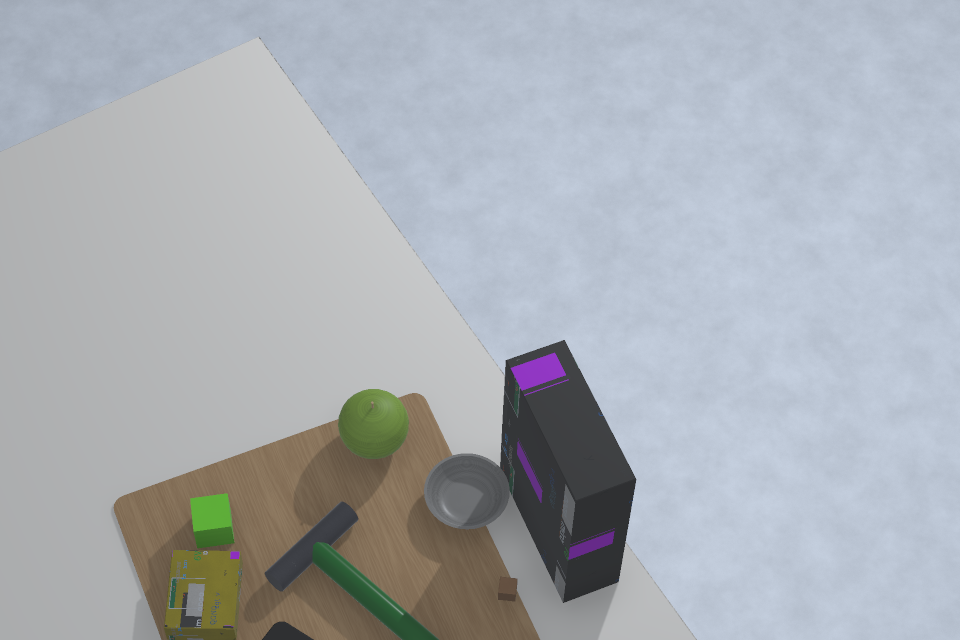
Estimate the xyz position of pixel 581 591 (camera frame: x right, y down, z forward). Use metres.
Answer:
(0.104, 0.277, 2.058)

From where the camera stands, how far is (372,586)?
2.042m

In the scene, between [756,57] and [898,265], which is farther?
[756,57]

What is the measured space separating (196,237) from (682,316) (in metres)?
1.208

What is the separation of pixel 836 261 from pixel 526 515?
142.9cm

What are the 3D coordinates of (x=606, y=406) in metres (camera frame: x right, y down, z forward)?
(0.202, 0.138, 3.218)

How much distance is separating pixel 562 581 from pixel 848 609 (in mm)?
1119

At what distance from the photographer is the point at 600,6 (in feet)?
12.055

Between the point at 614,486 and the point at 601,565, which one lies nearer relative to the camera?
the point at 614,486

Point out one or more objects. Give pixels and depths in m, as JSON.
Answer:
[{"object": "block", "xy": [507, 589], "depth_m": 2.049}, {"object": "bowl", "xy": [466, 491], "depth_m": 2.125}]

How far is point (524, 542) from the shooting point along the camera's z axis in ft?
6.893

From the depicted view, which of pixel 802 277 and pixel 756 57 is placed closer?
pixel 802 277

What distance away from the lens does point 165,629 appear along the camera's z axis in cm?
201.0

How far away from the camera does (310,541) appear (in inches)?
81.31

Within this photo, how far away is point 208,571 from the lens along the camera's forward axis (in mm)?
2041

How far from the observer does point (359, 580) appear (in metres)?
2.044

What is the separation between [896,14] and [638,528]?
1169 mm

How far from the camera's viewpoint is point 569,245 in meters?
3.386
